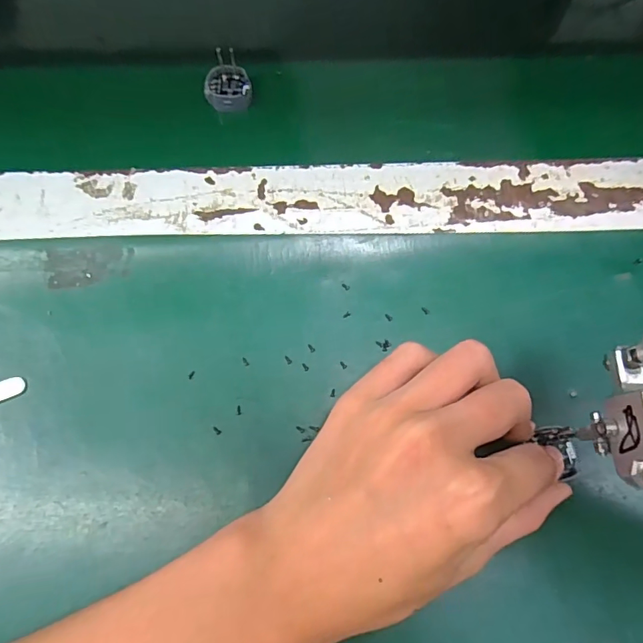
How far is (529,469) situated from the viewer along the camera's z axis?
0.549 ft

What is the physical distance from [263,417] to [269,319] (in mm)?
50

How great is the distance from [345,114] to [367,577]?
269mm

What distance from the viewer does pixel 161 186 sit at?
0.27m

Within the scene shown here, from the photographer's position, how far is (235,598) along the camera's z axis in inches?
6.71

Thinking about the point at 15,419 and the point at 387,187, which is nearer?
the point at 15,419

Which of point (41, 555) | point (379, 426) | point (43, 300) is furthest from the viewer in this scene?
point (43, 300)

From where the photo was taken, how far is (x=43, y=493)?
0.22 m

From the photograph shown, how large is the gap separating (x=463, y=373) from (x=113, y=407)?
0.548 feet

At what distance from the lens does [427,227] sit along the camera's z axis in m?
0.27

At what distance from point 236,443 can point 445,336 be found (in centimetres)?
12.0

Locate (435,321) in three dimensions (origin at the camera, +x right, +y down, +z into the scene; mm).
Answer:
(61, 0, 250)

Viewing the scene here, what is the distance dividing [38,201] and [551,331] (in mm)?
294

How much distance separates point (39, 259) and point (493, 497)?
9.56 inches

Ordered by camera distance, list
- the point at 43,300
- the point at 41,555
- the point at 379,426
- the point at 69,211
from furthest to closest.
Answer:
the point at 69,211, the point at 43,300, the point at 41,555, the point at 379,426

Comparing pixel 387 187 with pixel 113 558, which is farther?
pixel 387 187

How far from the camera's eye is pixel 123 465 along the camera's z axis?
225 mm

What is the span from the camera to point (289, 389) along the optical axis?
23.6 centimetres

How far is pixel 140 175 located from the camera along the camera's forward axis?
0.909 ft

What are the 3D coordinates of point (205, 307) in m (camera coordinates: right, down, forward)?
(-0.061, -0.007, 0.247)

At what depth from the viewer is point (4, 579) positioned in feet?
0.68

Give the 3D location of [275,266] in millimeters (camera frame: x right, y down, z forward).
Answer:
(-25, -30, 253)

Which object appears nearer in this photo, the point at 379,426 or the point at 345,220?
the point at 379,426
